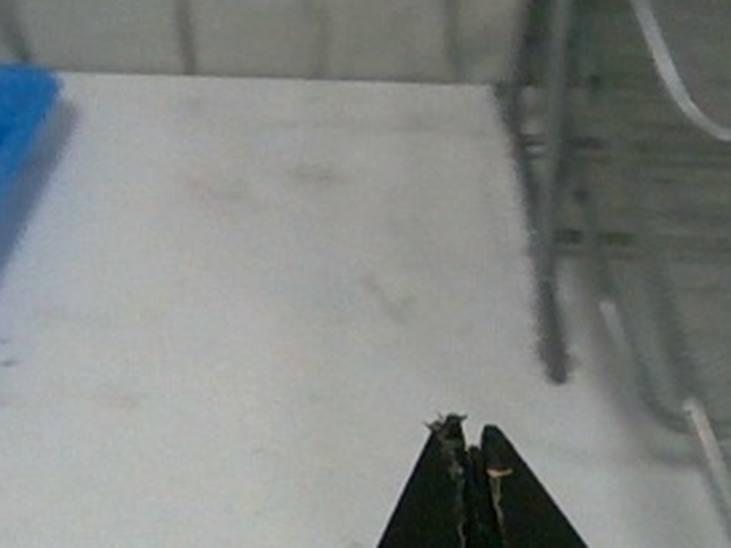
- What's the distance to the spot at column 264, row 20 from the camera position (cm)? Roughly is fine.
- 66 cm, roughly.
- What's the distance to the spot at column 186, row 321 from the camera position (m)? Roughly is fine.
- Around 0.50 m.
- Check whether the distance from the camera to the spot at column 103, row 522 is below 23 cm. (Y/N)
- N
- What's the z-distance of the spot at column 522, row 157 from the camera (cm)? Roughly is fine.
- 62 cm or so.
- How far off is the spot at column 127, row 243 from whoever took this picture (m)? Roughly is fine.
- It's about 0.55 m away.
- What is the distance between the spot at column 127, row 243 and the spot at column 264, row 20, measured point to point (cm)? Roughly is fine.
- approx 19 cm
